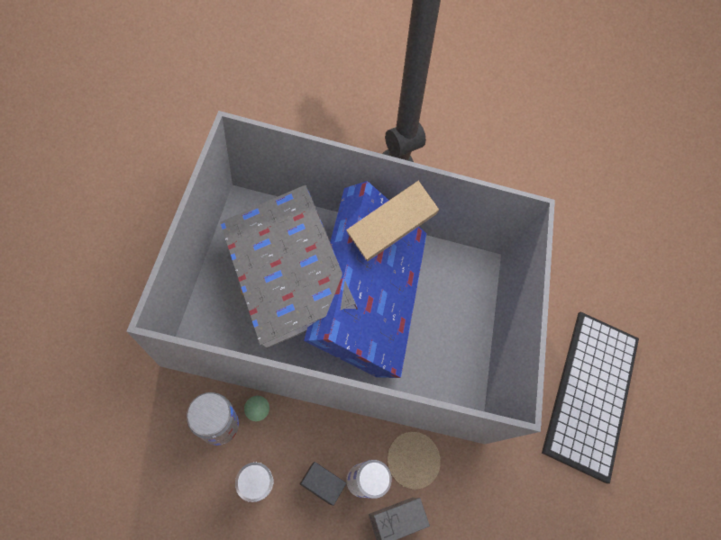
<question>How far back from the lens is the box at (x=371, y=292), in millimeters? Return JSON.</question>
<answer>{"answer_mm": 895}</answer>
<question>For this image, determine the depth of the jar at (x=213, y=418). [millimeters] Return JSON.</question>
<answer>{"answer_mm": 752}</answer>
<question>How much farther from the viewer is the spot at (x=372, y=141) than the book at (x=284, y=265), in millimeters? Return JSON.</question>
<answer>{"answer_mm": 299}</answer>
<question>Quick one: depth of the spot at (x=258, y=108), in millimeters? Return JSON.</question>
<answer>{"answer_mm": 1163}</answer>
